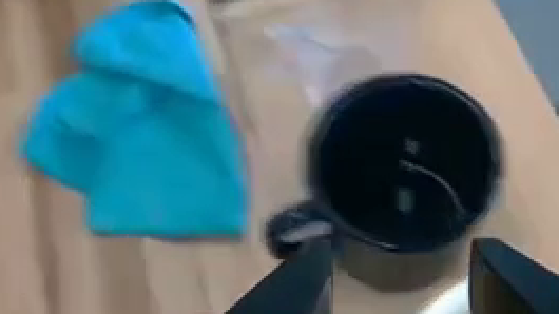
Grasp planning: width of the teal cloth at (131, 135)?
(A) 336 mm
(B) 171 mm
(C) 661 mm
B
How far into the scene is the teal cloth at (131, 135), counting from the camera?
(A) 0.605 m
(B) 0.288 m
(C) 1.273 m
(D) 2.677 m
A
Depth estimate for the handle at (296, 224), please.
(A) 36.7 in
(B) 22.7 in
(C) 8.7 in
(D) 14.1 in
D
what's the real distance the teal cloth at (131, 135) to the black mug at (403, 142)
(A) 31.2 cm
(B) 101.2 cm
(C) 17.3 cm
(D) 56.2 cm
A
